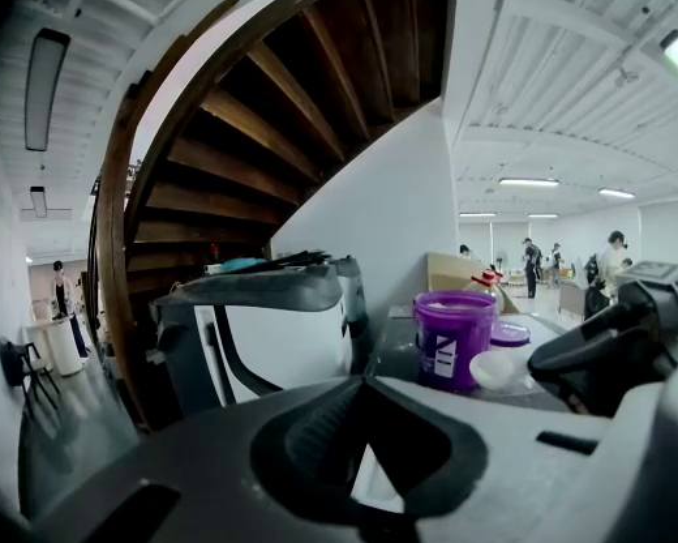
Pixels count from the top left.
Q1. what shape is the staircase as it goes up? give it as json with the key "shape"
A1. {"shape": "curved"}

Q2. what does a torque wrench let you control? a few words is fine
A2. how tightly a bolt is turned

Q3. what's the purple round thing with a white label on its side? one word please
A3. bucket

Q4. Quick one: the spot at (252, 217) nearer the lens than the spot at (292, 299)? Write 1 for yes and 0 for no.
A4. 0

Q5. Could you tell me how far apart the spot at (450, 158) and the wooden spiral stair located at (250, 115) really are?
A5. 152.2 centimetres

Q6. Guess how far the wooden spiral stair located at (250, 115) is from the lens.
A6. 83.9 centimetres

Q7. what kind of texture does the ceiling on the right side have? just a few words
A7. long parallel ridges

